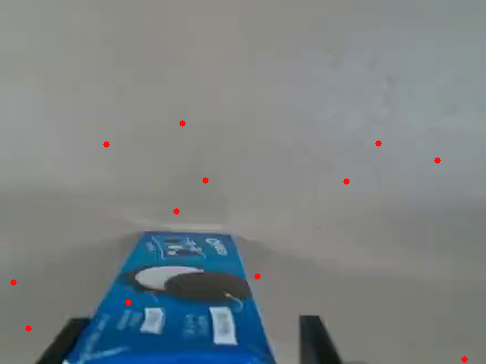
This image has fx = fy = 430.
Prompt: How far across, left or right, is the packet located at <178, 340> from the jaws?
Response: left 0.6 centimeters

